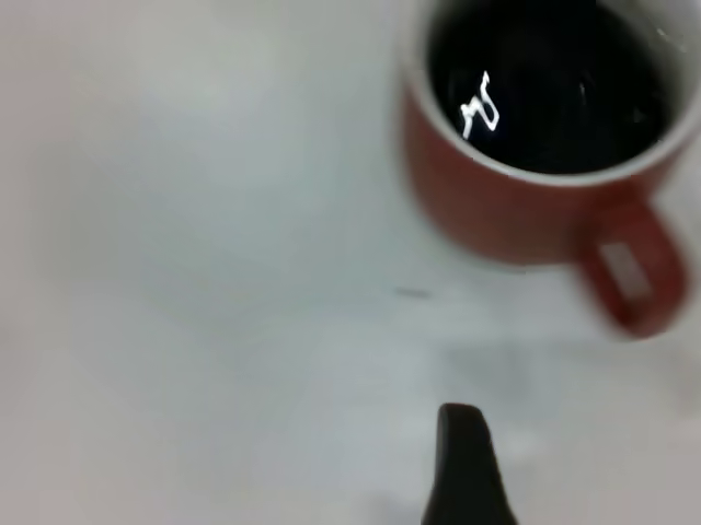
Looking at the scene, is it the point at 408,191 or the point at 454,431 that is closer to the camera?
the point at 454,431

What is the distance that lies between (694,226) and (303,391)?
17.2 centimetres

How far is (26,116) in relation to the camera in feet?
1.036

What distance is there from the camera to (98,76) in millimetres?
315

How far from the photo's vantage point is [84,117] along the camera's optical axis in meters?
0.312

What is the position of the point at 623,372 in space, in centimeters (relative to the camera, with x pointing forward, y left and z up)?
(26.5, -11.0, -4.1)

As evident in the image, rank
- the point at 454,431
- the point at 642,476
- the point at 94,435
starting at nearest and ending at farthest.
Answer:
the point at 454,431 < the point at 642,476 < the point at 94,435

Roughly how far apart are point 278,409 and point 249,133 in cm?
12.3

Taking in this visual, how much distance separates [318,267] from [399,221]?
1.58 inches

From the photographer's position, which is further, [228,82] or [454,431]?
[228,82]

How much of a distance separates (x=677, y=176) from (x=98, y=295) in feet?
0.809

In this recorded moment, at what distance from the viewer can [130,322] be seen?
11.55 inches

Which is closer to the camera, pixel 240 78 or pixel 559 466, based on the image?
pixel 559 466

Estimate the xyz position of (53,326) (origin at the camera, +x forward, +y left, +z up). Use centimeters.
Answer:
(29.7, 12.9, -2.6)

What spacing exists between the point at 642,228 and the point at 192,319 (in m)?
0.182

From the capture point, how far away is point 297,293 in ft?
0.940

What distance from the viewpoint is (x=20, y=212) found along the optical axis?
12.13 inches

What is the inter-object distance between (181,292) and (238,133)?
76 mm

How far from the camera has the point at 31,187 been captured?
12.18 inches

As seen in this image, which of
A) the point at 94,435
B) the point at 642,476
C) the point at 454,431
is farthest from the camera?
the point at 94,435

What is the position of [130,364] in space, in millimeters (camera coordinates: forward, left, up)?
(290, 92, -42)

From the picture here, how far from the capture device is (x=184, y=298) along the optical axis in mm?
293

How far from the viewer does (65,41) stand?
0.320 meters
